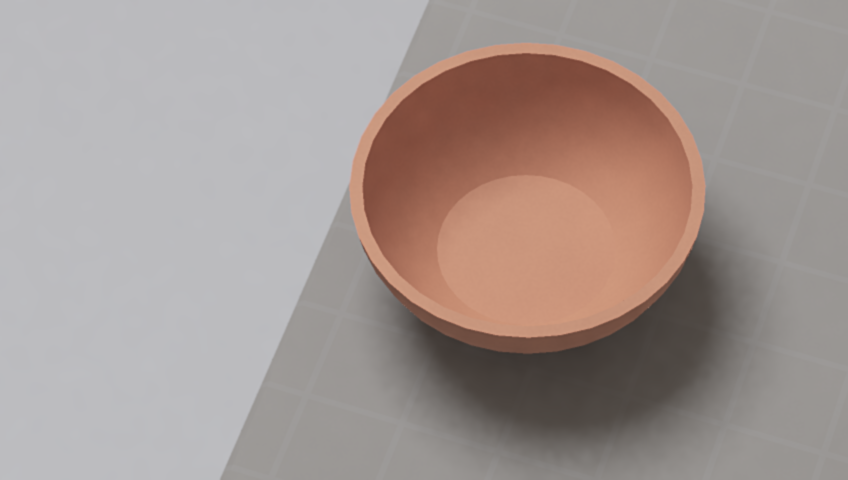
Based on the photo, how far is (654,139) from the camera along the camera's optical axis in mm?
829

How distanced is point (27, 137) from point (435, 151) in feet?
3.769

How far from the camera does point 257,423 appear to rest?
0.813 m

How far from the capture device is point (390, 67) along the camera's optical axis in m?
1.988

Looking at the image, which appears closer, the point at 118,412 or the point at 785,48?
the point at 785,48

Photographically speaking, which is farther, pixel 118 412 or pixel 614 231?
pixel 118 412

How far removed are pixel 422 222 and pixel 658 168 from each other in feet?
0.190

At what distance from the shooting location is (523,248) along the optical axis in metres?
0.834

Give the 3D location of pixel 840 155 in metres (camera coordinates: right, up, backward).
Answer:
(0.102, 0.021, -0.852)

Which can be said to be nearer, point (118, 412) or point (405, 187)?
point (405, 187)

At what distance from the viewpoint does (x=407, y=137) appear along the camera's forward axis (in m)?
0.833

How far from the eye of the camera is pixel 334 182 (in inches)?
76.57

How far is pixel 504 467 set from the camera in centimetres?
80.6

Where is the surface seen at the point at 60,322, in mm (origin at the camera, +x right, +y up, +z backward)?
(-198, -45, -1897)

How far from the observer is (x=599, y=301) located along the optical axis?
82.4 centimetres

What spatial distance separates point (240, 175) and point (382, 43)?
12.0 centimetres

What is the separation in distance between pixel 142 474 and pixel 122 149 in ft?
0.692
